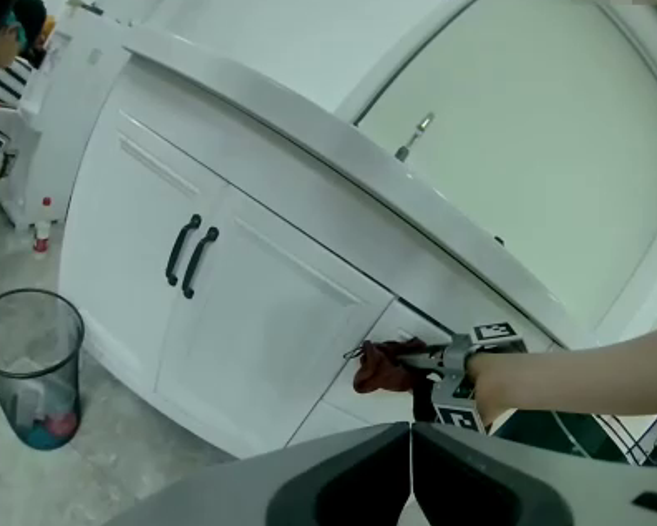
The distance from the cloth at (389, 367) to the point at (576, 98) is 143.9 centimetres.
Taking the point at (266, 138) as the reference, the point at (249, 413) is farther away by 7.6 centimetres.
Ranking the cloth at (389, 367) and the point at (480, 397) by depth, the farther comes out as the cloth at (389, 367).
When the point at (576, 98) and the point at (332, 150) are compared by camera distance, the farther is the point at (576, 98).
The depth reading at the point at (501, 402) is 19.4 centimetres.
